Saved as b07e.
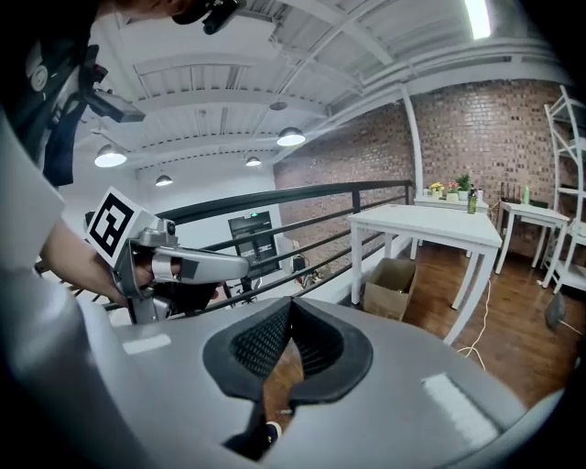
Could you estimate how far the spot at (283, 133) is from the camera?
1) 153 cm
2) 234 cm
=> 1) 153 cm
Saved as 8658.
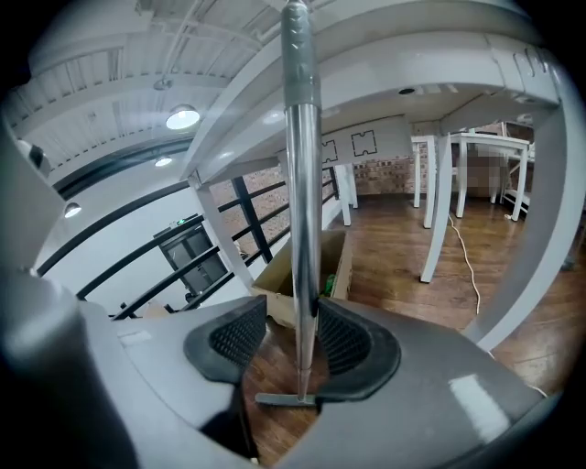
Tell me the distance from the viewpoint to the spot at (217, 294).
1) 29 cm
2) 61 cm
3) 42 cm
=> 2) 61 cm
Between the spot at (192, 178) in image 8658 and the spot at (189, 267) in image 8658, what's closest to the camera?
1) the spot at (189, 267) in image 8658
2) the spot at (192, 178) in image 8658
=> 2) the spot at (192, 178) in image 8658
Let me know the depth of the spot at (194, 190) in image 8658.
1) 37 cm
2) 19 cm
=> 1) 37 cm
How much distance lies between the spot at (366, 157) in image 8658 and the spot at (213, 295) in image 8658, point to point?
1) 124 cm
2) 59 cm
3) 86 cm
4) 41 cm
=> 3) 86 cm
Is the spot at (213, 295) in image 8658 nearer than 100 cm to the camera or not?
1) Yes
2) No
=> 1) Yes
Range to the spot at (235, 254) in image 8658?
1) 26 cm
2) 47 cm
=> 2) 47 cm
